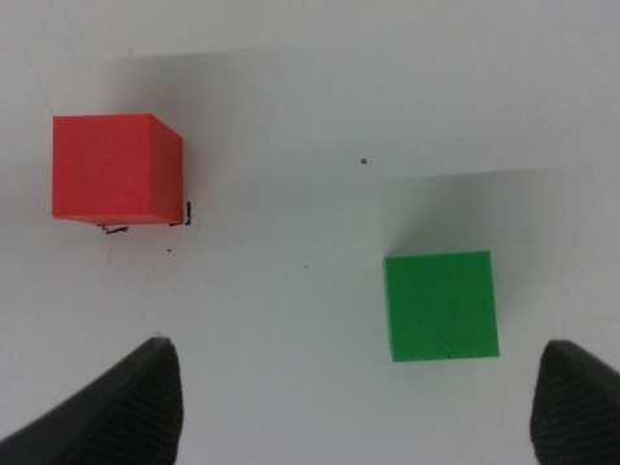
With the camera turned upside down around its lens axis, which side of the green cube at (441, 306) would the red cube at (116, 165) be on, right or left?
right
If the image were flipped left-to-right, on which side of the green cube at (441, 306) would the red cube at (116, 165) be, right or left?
right
